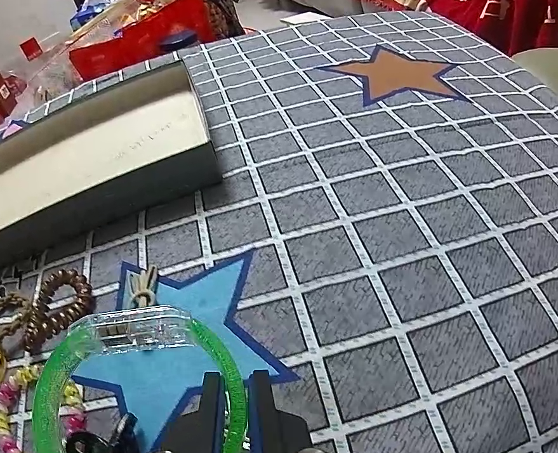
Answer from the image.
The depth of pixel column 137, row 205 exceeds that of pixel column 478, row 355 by 4.3 in.
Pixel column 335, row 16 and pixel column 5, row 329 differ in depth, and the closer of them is pixel column 5, row 329.
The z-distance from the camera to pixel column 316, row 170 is 10.9 in.
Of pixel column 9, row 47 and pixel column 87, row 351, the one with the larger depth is pixel column 9, row 47.
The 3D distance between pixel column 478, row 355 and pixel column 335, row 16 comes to 78.7 in.
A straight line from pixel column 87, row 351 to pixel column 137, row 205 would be 6.5 in long.
